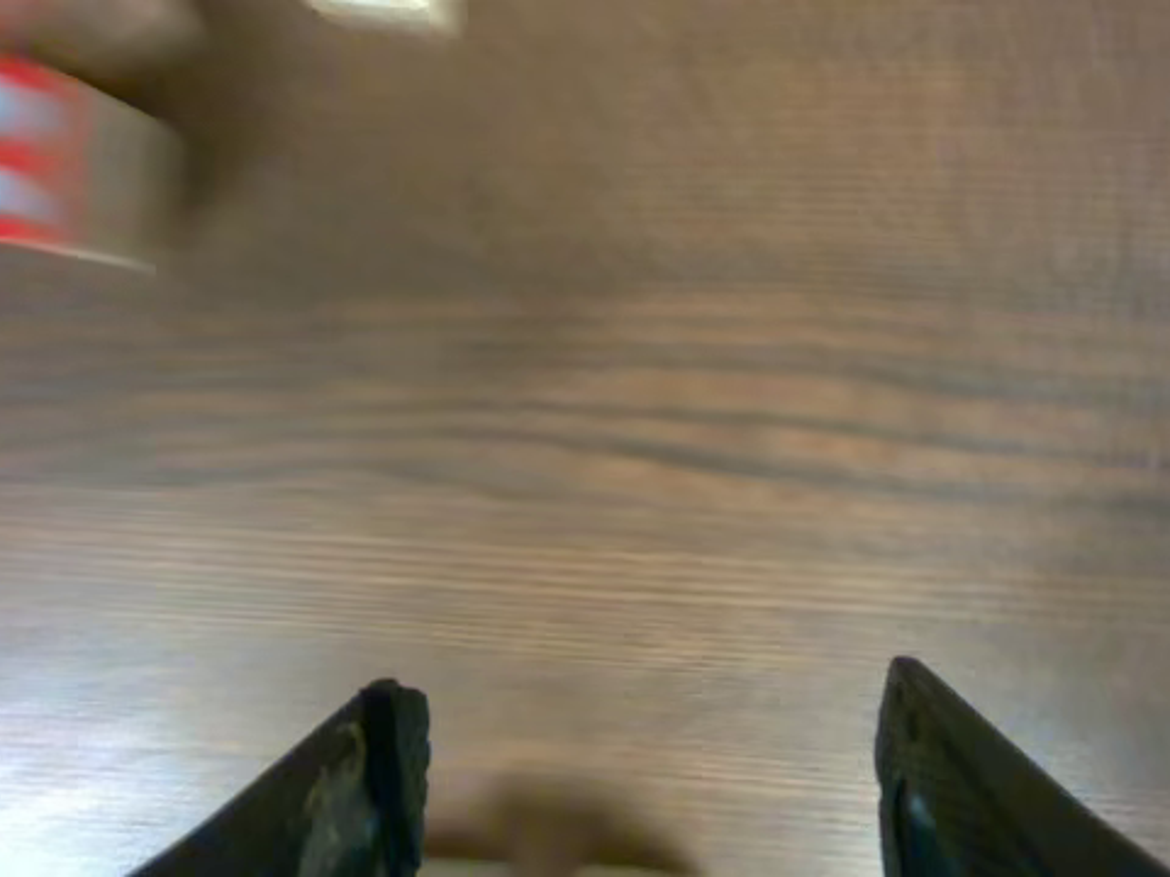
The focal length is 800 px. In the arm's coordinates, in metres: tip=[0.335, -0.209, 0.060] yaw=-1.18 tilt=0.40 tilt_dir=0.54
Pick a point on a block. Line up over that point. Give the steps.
Block: pixel (8, 157)
Spot straight below the gripper: (642, 576)
Gap right in the image ≈ -0.112 m
Gap up in the image ≈ 0.081 m
Image right, in the arm's axes = (cos(yaw), sin(yaw)) = (cos(-1.18), sin(-1.18)) = (0.381, -0.925)
Image up, in the arm's axes = (-sin(yaw), cos(yaw)) = (0.925, 0.381)
Move = gap right · image right + gap up · image up = -0.112 · (0.381, -0.925) + 0.081 · (0.925, 0.381) = (0.032, 0.134) m
New position = tip + move = (0.335, -0.209) + (0.032, 0.134) = (0.367, -0.075) m
Length of the move = √(0.032² + 0.134²) = 0.138 m
Lined up before the move (within 0.02 m)? 0.138 ≥ 0.02, so no
